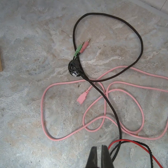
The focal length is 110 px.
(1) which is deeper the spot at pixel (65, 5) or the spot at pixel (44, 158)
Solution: spot at pixel (65, 5)
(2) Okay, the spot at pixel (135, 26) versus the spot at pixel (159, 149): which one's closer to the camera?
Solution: spot at pixel (159, 149)
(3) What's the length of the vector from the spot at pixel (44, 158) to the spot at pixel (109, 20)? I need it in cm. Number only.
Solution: 36.1
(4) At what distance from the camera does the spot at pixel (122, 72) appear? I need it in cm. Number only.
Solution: 26.4
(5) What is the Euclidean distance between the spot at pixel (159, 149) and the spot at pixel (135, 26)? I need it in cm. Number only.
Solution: 30.2
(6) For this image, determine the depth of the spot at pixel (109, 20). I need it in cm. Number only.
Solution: 29.9
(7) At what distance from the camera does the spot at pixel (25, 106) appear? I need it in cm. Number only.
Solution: 27.6
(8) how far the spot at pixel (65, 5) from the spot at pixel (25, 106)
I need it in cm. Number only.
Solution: 27.5
